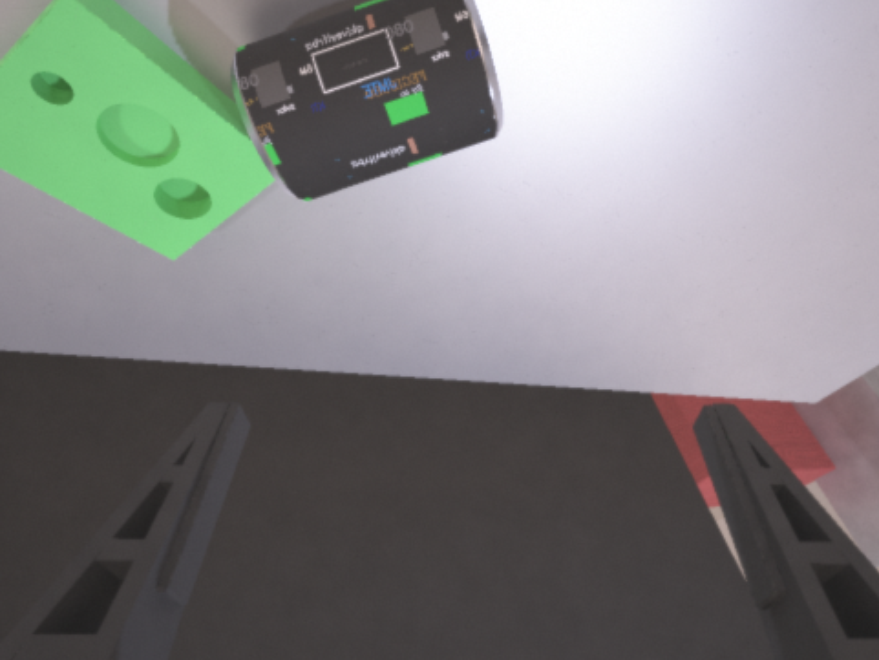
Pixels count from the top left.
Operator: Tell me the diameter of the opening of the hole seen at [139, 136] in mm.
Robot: 35 mm
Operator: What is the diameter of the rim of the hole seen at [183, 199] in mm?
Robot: 28 mm
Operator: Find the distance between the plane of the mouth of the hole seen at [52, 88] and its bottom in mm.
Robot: 13 mm
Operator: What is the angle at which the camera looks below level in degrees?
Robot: 36°
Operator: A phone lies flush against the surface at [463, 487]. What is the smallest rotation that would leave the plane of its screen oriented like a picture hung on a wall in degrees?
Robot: 0°
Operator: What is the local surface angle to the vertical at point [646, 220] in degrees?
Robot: 90°
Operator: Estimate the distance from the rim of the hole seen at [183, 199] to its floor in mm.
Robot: 16 mm
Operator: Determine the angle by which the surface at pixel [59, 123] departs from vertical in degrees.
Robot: 90°
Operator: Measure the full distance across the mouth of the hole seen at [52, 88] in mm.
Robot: 15 mm
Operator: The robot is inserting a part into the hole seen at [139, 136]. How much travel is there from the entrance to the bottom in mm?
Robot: 8 mm
